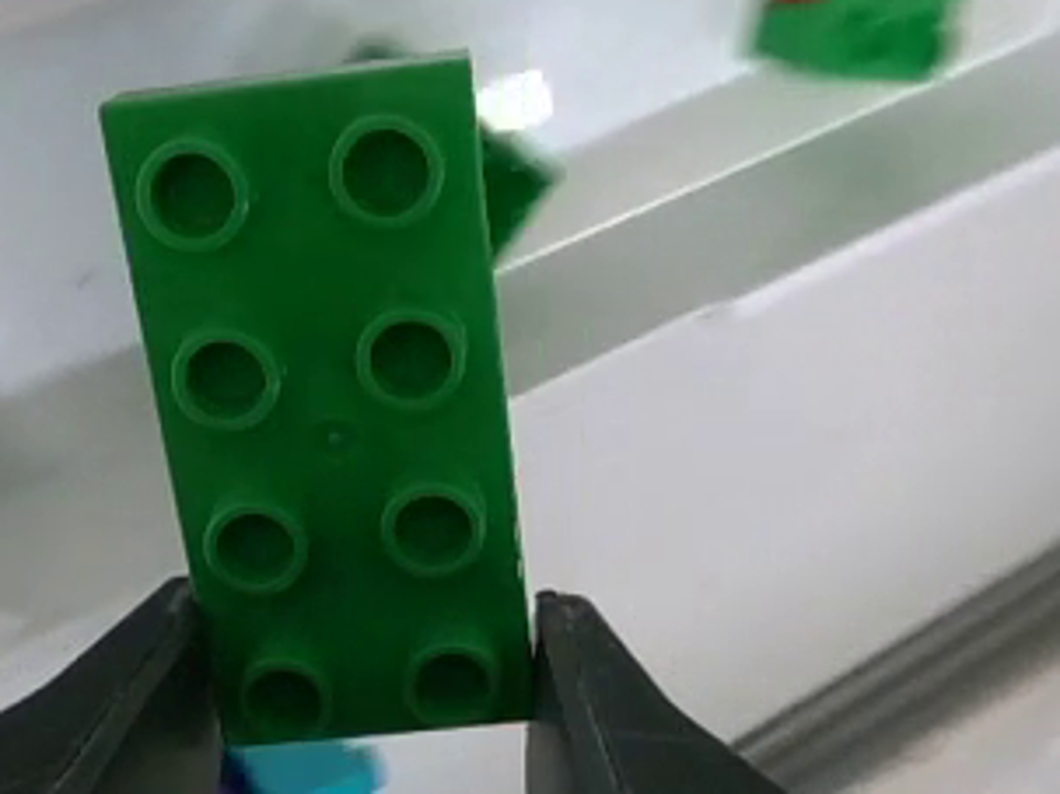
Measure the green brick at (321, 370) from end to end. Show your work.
Real size ~ 6.1 cm
Edge pixels: (285, 78), (366, 734)
Size in pixels = sqrt((366 - 285)**2 + (734 - 78)**2) = 661 px
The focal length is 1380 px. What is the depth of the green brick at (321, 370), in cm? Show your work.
Distance = focal length * real size / size in pixels = 1380 * 6.1 / 661 = 12.7 cm
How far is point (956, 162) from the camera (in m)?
0.26
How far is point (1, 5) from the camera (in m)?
0.19
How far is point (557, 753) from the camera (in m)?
0.11
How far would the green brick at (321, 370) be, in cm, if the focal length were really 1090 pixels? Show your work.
Distance = focal length * real size / size in pixels = 1090 * 6.1 / 661 = 10.1 cm
